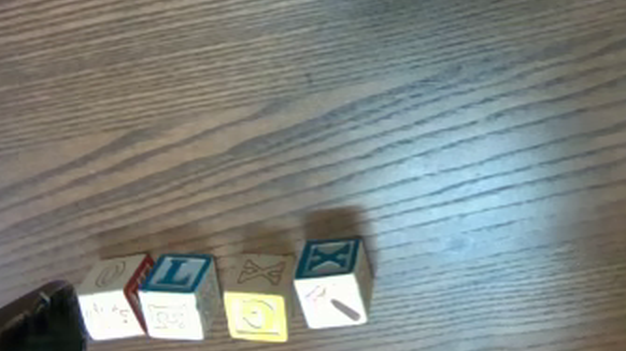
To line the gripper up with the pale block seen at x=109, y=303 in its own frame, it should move 0.133 m to the left and 0.150 m down.
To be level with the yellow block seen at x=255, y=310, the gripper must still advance 0.152 m.
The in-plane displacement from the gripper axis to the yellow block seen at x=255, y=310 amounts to 0.058 m to the left and 0.147 m down.
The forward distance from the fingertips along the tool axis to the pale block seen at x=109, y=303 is 0.159 m.
